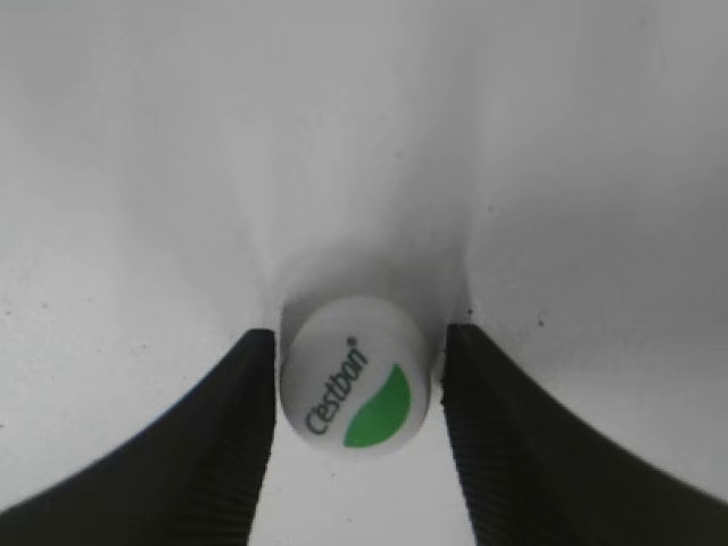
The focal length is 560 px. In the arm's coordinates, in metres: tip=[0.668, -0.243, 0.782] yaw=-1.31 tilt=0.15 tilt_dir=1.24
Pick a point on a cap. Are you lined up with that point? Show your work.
Cap: at (354, 390)
Where the gripper would land: (361, 369)
Gap right in the picture ~ 0.000 m
Gap up in the picture ~ 0.004 m
Picture right, in the arm's axes = (cos(yaw), sin(yaw)) = (cos(-1.31), sin(-1.31)) = (0.258, -0.966)
Picture up, in the arm's axes = (-sin(yaw), cos(yaw)) = (0.966, 0.258)
Move = gap right * picture right + gap up * picture up = 0.000 * (0.258, -0.966) + 0.004 * (0.966, 0.258) = (0.004, 0.001) m
Target = tip + move = (0.668, -0.243) + (0.004, 0.001) = (0.672, -0.242) m
Length of the move = sqrt(0.004**2 + 0.001**2) = 0.004 m
Lined up (within 0.02 m)? 0.004 < 0.02, so yes
